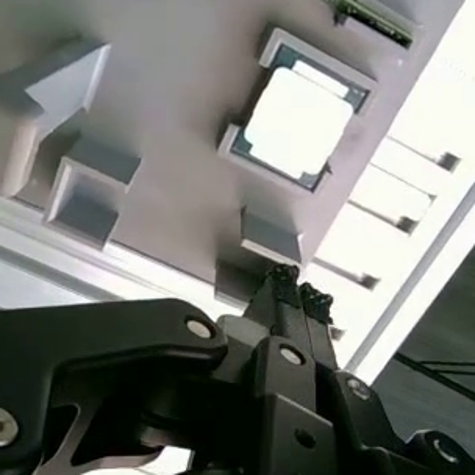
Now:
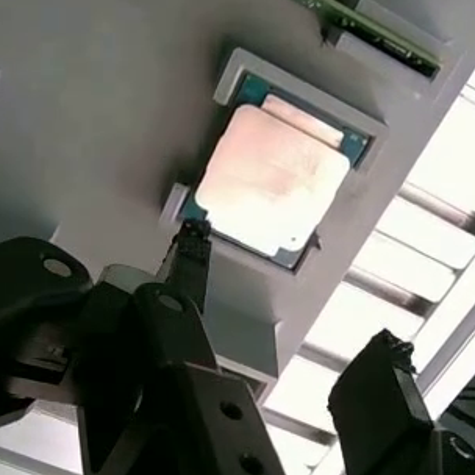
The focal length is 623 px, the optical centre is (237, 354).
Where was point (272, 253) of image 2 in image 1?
[297, 177]
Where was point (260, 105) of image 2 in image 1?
[291, 68]
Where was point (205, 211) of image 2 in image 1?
[251, 144]
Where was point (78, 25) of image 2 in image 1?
[167, 13]
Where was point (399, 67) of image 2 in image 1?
[387, 41]
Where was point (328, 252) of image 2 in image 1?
[337, 178]
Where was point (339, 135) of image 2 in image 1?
[345, 89]
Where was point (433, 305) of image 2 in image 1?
[414, 223]
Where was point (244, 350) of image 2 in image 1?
[277, 246]
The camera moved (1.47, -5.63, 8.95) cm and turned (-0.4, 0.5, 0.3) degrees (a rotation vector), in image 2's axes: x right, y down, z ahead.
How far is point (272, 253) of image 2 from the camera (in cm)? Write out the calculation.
In image 1: (297, 177)
Lens distortion: small
Without the rotation = (297, 177) rotated by (0.4, -0.5, -0.3) degrees = (291, 172)
Parallax in y = 172 - 253 = -81 px
Pixels from centre = 172 - 354 = -182 px
Depth = (focal length × move down - pixels from centre × move ahead) / parallax = (623 × (-5.63) - (-182) × 8.95) / (-81) = (-3507.49 - (-1628.9)) / (-81) = -1878.59 / (-81) = 23.2 cm
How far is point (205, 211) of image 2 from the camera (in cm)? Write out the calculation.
In image 1: (251, 144)
Lens distortion: small
Without the rotation = (251, 144) rotated by (0.4, -0.5, -0.3) degrees = (244, 139)
Parallax in y = 139 - 211 = -72 px
Pixels from centre = 139 - 354 = -215 px
Depth = (focal length × move down - pixels from centre × move ahead) / parallax = (623 × (-5.63) - (-215) × 8.95) / (-72) = (-3507.49 - (-1924.25)) / (-72) = -1583.24 / (-72) = 22.0 cm
